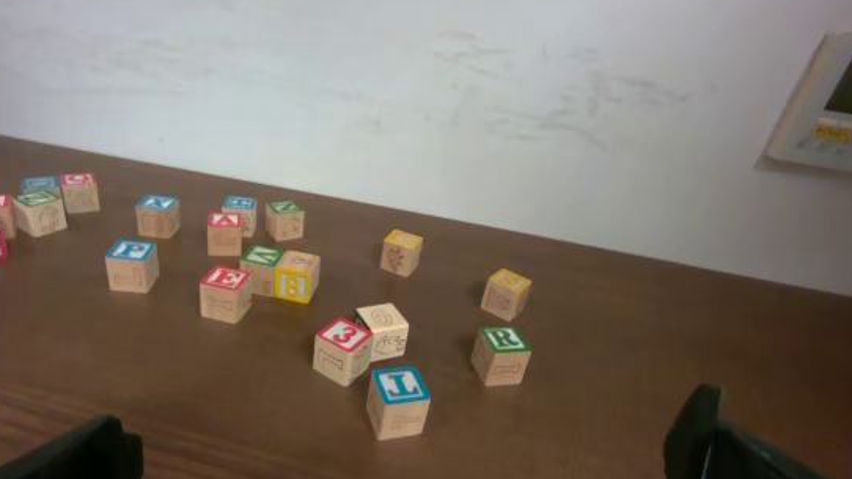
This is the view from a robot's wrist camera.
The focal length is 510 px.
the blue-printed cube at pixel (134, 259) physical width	3.8 centimeters.
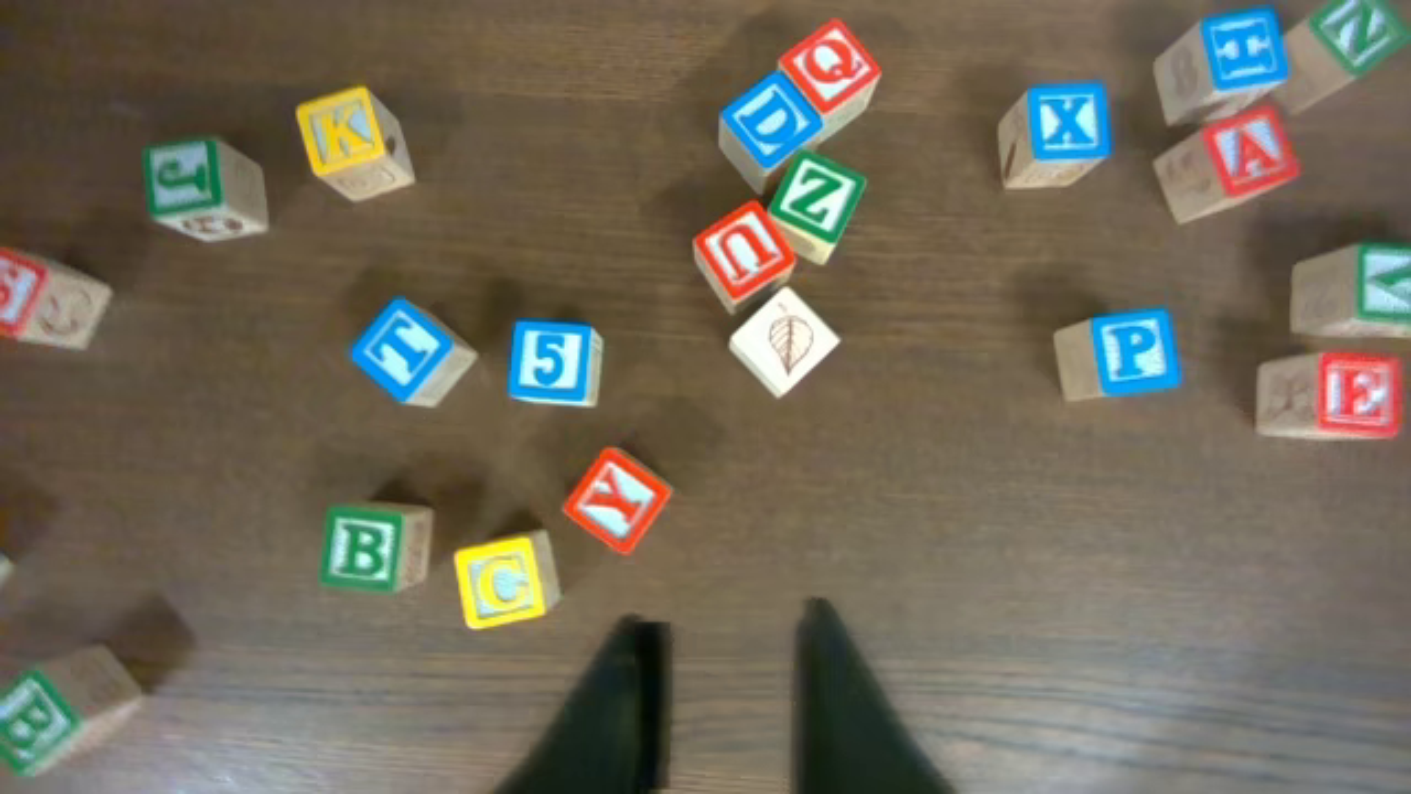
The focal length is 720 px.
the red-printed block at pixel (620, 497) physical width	3.0 centimeters.
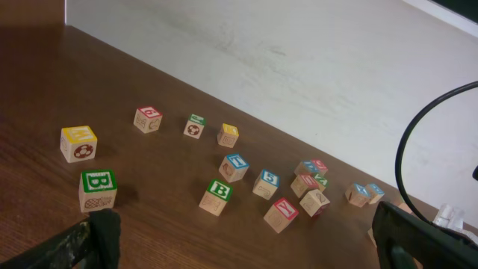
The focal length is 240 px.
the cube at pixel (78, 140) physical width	4.1 centimeters.
